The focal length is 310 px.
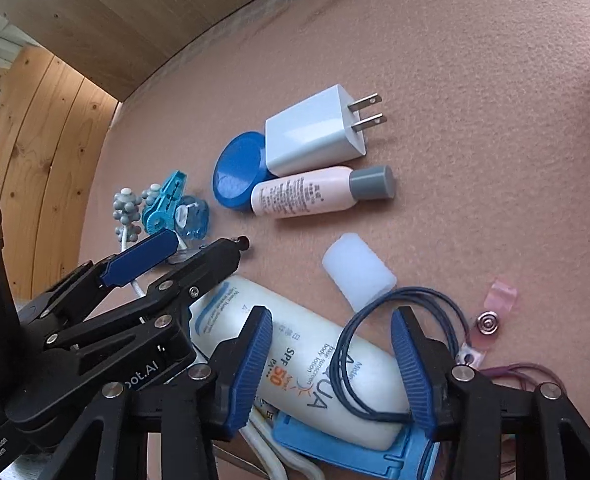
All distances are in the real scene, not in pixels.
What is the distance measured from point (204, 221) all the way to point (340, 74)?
129mm

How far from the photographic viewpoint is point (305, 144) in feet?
0.448

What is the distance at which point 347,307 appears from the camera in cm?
13.3

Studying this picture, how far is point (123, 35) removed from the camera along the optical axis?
31.1 centimetres

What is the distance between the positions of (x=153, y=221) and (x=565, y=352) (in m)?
0.235

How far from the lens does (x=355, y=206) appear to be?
14.0 centimetres

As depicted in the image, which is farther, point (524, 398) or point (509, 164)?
point (509, 164)

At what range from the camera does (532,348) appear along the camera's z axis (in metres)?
0.083

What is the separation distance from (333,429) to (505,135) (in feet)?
0.462

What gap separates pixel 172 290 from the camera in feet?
0.394

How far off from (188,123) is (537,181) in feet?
0.886

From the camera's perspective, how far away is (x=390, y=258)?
0.411 ft

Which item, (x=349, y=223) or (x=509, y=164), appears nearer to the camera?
(x=509, y=164)

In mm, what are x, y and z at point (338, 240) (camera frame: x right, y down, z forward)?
(18, 0, 128)

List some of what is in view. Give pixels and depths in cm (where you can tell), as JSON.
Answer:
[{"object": "blue case", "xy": [354, 451], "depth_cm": 10.1}, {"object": "badge clip", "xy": [488, 323], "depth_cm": 9.5}, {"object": "white sunscreen bottle", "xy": [305, 355], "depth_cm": 11.2}, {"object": "white cap", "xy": [359, 273], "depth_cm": 12.1}, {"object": "white charger", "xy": [314, 134], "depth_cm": 13.4}, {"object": "dark blue cord", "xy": [379, 337]}]

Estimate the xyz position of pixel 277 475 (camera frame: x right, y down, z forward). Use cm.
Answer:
(-1.3, 11.5, 11.7)

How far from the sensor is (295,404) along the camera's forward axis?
111 millimetres

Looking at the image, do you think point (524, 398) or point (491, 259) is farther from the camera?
point (491, 259)
